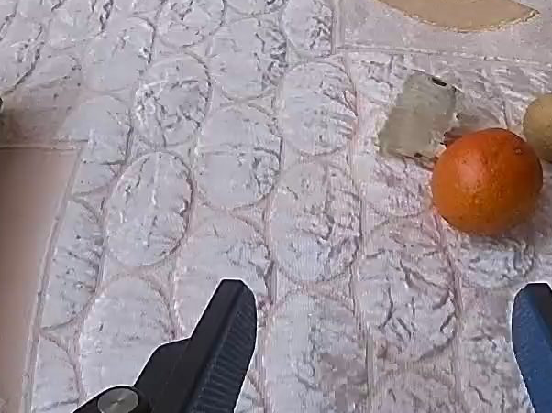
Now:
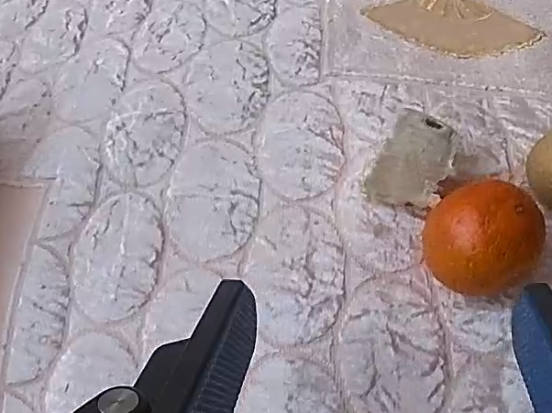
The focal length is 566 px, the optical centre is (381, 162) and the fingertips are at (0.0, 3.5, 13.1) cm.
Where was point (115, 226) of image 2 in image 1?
[146, 181]
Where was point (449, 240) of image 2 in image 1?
[456, 178]
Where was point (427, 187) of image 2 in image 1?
[434, 138]
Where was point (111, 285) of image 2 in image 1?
[143, 233]
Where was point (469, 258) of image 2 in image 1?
[475, 195]
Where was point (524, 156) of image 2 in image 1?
[521, 116]
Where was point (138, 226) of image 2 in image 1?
[167, 181]
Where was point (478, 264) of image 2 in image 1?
[483, 200]
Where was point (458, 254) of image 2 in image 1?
[464, 191]
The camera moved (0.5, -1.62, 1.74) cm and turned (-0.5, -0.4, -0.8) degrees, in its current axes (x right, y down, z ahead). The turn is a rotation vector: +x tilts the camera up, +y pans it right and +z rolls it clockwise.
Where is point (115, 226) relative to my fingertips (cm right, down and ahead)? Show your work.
In image 1: (146, 181)
Lens distortion: too large to triangulate
Depth ≈ 16.2 cm
Right of the camera ≈ -8.3 cm
Down from the camera ≈ 2.0 cm
Offset = (right, down, depth) - fingertips = (-8.3, 2.0, 16.2) - (0.0, 3.5, 13.1) = (-8.3, -1.5, 3.1) cm
Between the fingers? no
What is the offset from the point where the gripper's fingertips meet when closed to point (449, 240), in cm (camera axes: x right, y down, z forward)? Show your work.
In image 1: (456, 178)
Lens distortion: small
Without the rotation = (456, 178) rotated by (0.5, 0.4, 0.8) degrees = (460, 174)
Disparity in y = 174 - 240 = -66 px
Pixels from centre = 174 - 162 = 12 px
Depth = (focal length * move down - pixels from centre * move ahead) / disparity = (566 * (-1.62) - 12 * 1.74) / (-66) = (-916.92 - 20.88) / (-66) = -937.8 / (-66) = 14.2 cm
Right of the camera = (x - centre x) * depth / focal length = (449 - 381) * 14.2 / 566 = 1.7 cm
Down from the camera = (y - centre y) * depth / focal length = (240 - 162) * 14.2 / 566 = 2.0 cm
Offset = (right, down, depth) - fingertips = (1.7, 2.0, 14.2) - (0.0, 3.5, 13.1) = (1.7, -1.5, 1.1) cm
Between the fingers? maybe
